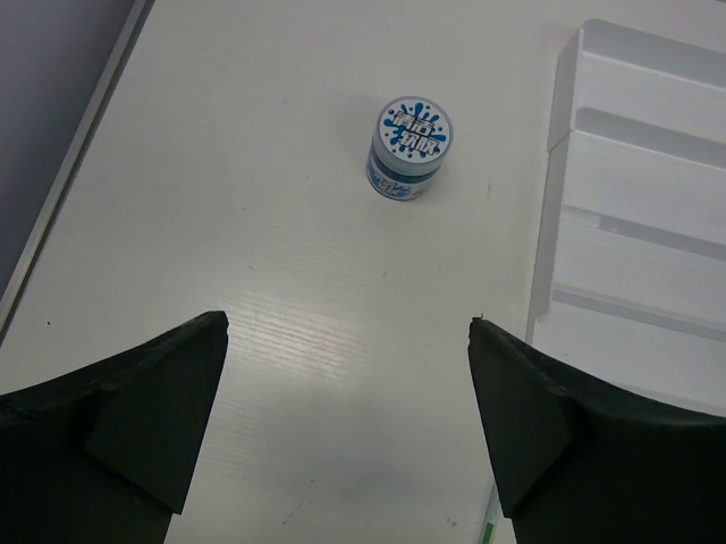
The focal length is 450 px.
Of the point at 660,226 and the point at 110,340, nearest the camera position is the point at 110,340.
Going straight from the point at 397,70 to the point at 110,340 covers 36.7 cm.
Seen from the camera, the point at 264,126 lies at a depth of 42.2 cm.
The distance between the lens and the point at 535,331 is 39.1 cm.
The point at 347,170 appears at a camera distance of 42.0 cm.
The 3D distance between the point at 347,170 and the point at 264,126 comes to 9.0 cm.
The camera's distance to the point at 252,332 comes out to 37.7 cm.
